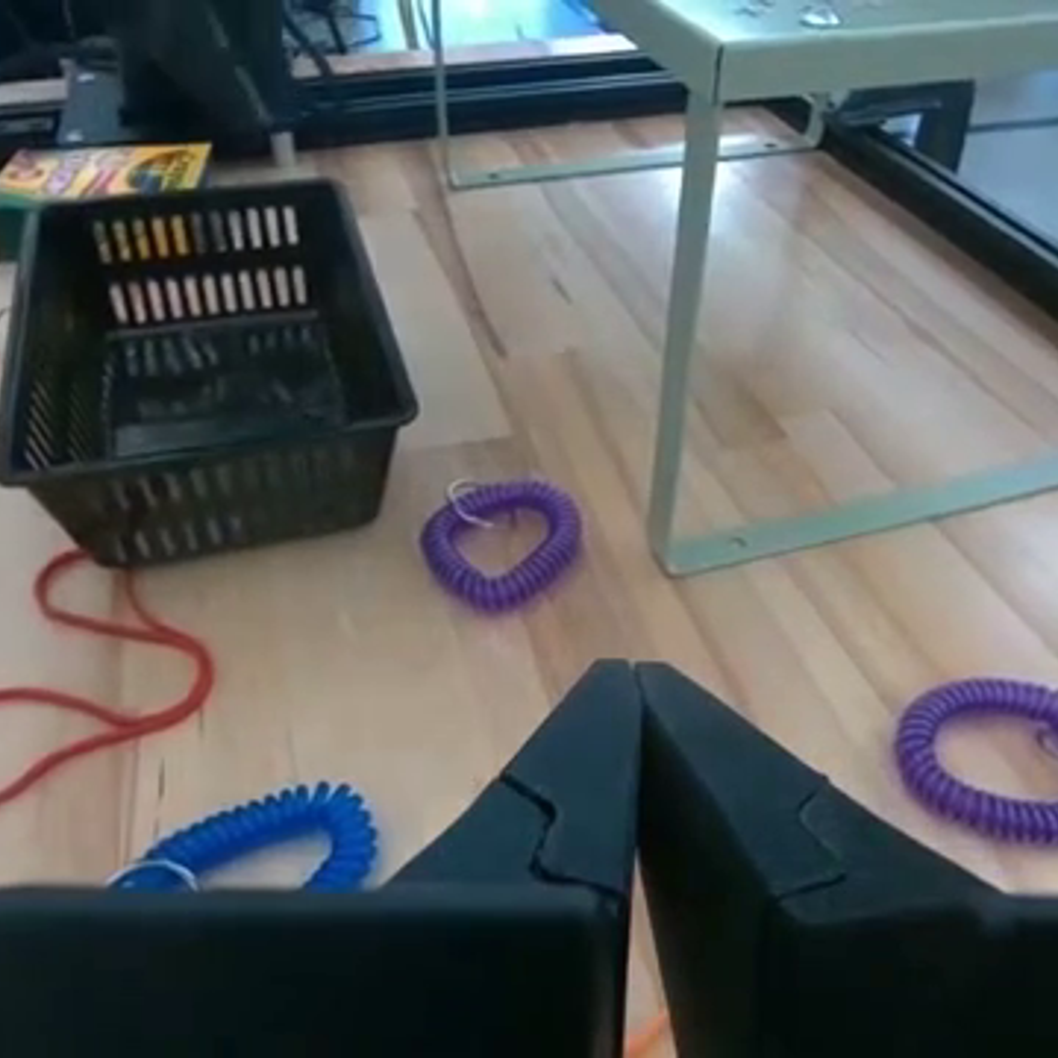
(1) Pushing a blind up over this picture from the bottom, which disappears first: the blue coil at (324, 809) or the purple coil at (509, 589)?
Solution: the blue coil
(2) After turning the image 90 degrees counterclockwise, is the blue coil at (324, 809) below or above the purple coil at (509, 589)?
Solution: below
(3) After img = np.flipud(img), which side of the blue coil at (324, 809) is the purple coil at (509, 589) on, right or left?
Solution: right
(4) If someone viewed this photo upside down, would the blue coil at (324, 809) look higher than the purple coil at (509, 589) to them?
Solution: yes
